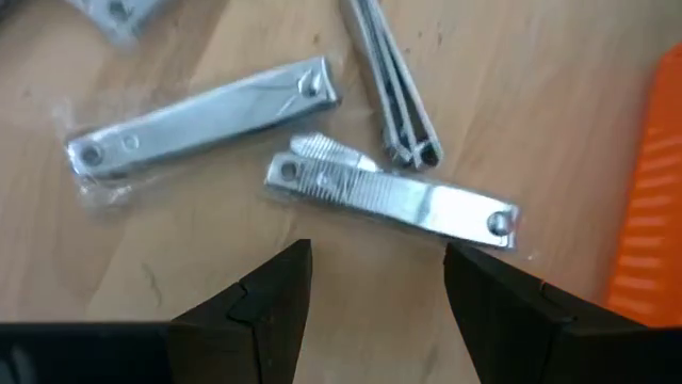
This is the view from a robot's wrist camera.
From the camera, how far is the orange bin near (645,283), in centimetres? 10.5 centimetres
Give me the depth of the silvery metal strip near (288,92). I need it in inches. 4.2 inches
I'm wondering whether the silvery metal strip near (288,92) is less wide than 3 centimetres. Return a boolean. true
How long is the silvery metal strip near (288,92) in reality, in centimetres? 8.1 centimetres
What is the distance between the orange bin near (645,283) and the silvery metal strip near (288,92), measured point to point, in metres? 0.124 metres
